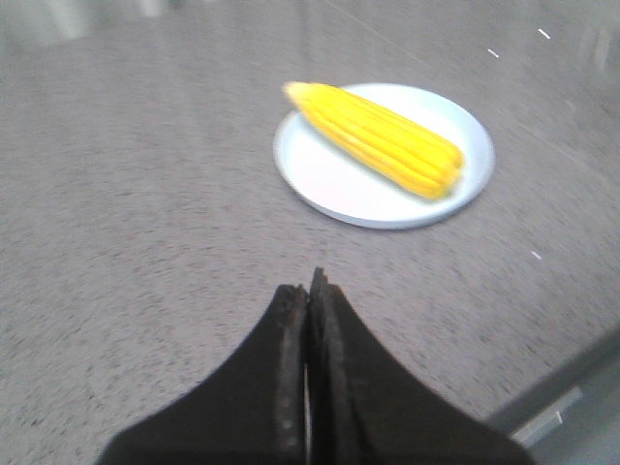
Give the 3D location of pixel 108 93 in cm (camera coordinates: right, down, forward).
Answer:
(-22.7, -13.2, 53.9)

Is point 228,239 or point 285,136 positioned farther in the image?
point 285,136

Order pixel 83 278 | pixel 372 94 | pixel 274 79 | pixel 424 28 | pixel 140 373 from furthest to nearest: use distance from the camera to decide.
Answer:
1. pixel 424 28
2. pixel 274 79
3. pixel 372 94
4. pixel 83 278
5. pixel 140 373

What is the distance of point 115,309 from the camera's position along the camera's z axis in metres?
0.337

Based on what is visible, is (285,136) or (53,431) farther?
(285,136)

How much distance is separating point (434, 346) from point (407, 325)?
0.021 m

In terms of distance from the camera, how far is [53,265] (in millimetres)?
369

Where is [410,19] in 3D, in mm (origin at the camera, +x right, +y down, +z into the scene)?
(126, -243, 607)

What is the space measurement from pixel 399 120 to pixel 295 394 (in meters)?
0.343

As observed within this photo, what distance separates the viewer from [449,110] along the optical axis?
0.453 m

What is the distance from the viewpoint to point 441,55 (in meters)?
0.543

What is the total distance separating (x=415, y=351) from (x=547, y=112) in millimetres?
288

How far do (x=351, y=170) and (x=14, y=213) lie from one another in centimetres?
29.3

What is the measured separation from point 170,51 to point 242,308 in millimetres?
396

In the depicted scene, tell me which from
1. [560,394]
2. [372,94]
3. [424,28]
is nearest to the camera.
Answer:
[560,394]

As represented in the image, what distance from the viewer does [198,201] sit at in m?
0.407

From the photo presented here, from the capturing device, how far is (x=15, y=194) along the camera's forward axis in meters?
0.430

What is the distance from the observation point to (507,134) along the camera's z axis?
17.32 inches

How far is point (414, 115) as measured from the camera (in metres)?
0.466

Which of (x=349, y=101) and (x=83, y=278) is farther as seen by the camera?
(x=349, y=101)

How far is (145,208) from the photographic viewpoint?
406 millimetres

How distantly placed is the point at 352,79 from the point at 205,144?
17.9 centimetres

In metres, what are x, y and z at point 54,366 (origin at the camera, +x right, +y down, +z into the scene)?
(-0.166, 0.101, 0.311)
